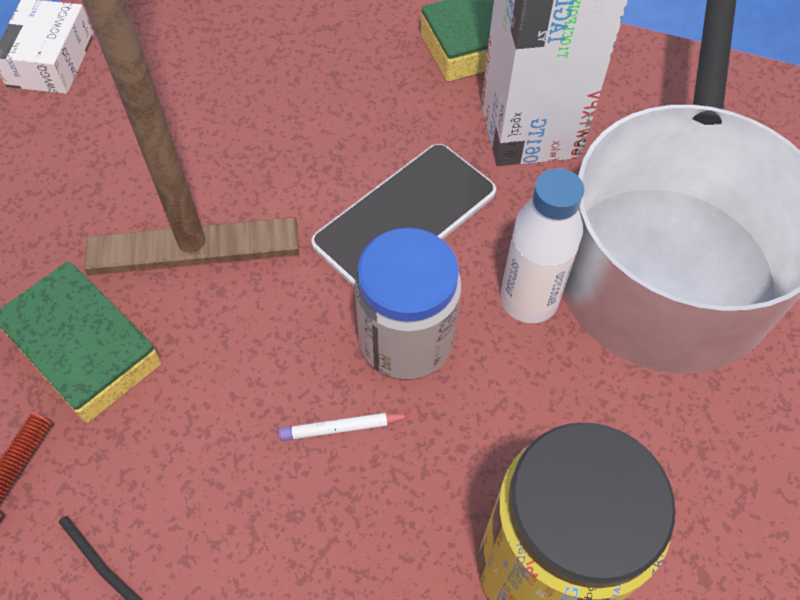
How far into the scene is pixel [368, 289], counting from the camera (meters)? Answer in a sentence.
I'd estimate 0.520 m.
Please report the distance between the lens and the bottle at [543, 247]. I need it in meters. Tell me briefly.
About 0.538 m.
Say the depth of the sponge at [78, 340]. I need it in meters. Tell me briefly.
Close to 0.577 m.
